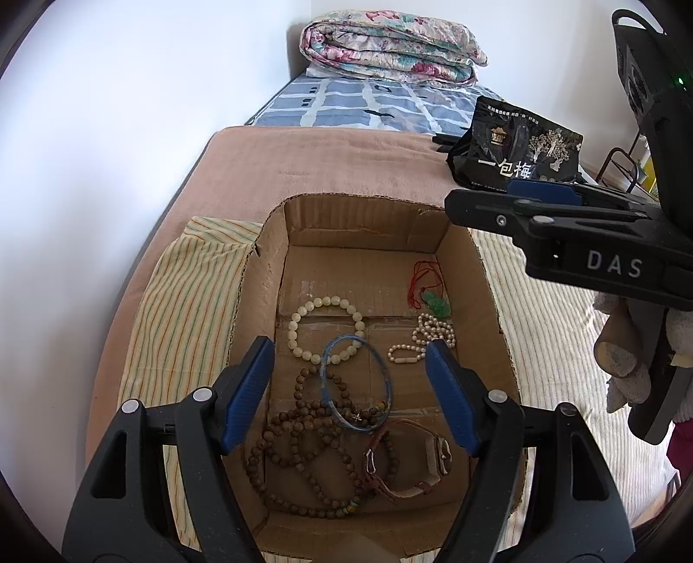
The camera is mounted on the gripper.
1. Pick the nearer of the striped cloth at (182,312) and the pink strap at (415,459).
The pink strap.
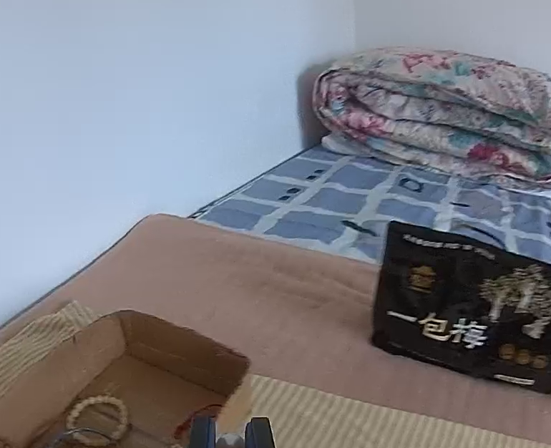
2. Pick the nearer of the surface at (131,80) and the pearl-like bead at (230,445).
The pearl-like bead at (230,445).
